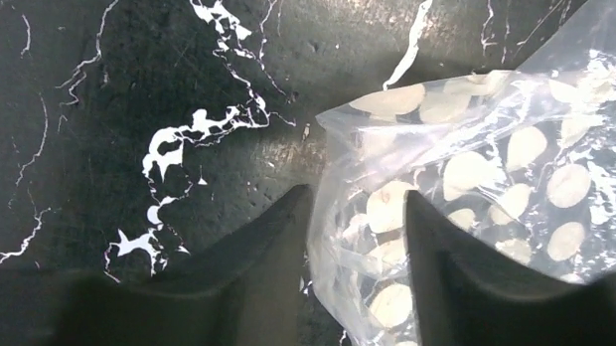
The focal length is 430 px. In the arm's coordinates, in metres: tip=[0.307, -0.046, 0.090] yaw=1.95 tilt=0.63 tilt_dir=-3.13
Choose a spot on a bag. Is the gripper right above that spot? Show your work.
Bag: pixel (599, 158)
Spot straight below the gripper: (319, 140)
Error right in the picture: about 0.147 m
Error up in the picture: about -0.011 m
Picture right, in the arm's axes = (cos(yaw), sin(yaw)) = (cos(1.95), sin(1.95)) = (-0.370, 0.929)
Picture up, in the arm's axes = (-sin(yaw), cos(yaw)) = (-0.929, -0.370)
Move = error right * picture right + error up * picture up = 0.147 * (-0.370, 0.929) + (-0.011) * (-0.929, -0.370) = (-0.044, 0.141) m
Target = tip + move = (0.307, -0.046) + (-0.044, 0.141) = (0.263, 0.095) m
Length of the move = sqrt((-0.044)^2 + 0.141^2) = 0.148 m
Lined up (within 0.02 m)? 0.148 >= 0.02, so no
